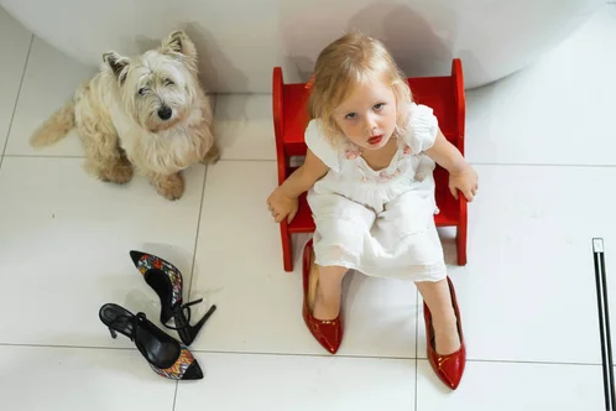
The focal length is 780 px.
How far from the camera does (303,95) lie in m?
1.82

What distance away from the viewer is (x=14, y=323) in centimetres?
193

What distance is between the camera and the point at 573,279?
6.08 ft

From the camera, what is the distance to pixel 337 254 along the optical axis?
1668 mm

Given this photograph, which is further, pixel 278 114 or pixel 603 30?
pixel 603 30

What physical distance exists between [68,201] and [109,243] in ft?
0.57

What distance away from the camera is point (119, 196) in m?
2.04

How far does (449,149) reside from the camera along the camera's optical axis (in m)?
1.67

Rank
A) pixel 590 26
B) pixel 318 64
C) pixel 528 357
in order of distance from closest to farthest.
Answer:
pixel 318 64 < pixel 528 357 < pixel 590 26

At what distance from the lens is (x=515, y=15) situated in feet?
5.42

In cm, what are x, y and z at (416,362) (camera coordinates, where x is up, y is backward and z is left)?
(-36, -181, -25)

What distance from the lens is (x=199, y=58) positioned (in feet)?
6.23

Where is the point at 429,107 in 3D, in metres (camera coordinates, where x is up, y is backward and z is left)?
(0.23, -1.79, -0.28)

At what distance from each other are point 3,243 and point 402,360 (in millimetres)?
1068

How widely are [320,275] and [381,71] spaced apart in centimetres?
51

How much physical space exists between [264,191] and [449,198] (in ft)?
1.61

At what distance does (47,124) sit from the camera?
6.88 ft

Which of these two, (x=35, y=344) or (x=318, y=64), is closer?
(x=318, y=64)

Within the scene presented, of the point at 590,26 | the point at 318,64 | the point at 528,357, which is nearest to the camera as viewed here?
the point at 318,64

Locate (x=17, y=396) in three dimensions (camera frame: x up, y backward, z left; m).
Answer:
(-0.46, -1.86, 0.69)

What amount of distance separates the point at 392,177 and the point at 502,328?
1.52 ft

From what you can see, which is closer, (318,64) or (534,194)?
(318,64)

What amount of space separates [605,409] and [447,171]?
0.63m
